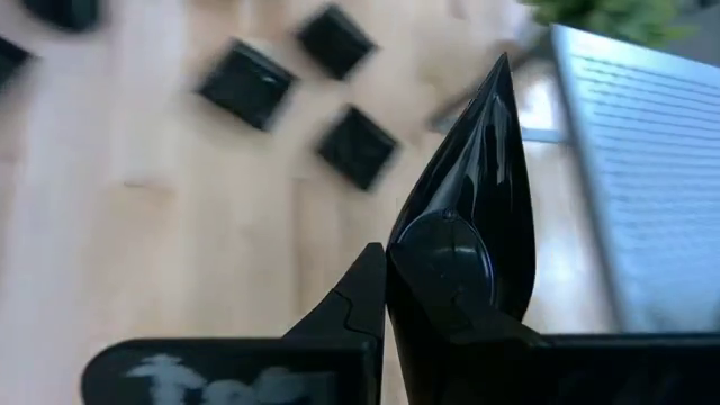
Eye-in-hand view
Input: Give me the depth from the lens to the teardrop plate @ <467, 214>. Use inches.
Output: 5.0in
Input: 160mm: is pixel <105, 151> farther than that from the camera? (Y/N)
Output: Y
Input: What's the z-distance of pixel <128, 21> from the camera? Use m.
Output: 0.281m
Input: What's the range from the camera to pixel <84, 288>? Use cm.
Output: 23.2cm
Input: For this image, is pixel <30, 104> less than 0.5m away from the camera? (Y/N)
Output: Y
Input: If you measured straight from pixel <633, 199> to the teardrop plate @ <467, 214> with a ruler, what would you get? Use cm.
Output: 16.7cm
